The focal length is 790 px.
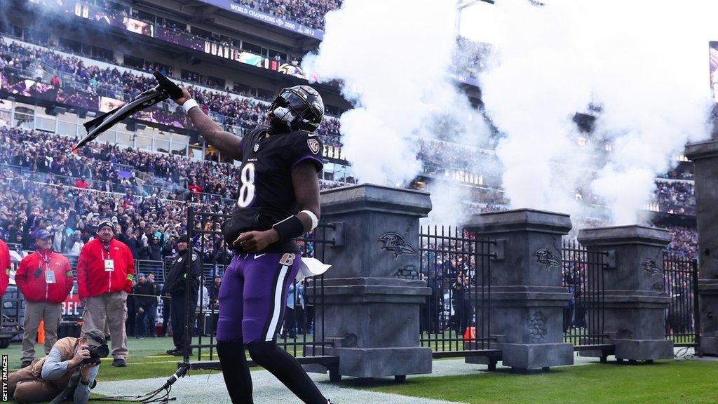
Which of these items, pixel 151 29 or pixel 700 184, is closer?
pixel 700 184

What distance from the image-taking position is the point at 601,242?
38.4ft

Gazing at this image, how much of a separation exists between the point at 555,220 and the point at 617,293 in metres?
2.21

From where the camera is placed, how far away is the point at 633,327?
11203 mm

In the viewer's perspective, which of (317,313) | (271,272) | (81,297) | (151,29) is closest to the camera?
(271,272)

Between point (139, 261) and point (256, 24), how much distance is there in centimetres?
2936

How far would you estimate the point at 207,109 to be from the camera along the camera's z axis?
34.7m

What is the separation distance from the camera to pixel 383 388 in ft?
24.7

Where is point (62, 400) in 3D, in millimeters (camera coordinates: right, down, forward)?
(-2356, 1577, 6262)

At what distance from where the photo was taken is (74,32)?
37438mm

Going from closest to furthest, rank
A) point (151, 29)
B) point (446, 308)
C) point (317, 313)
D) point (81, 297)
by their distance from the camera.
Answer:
point (317, 313), point (81, 297), point (446, 308), point (151, 29)

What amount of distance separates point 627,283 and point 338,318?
5330mm

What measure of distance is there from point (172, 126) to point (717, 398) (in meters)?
33.9

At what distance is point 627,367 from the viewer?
1051 centimetres

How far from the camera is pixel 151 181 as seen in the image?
1160 inches

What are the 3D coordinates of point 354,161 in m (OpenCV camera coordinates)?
(-0.19, -1.71, 33.53)

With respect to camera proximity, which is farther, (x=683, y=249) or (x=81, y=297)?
(x=683, y=249)

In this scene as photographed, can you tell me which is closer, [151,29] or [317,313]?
[317,313]

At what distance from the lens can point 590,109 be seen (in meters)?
42.7

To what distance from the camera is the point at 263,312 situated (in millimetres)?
4055

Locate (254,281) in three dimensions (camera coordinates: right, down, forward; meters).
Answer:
(-0.54, 0.41, 4.08)

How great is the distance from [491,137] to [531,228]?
32.9 m

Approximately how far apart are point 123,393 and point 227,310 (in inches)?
123
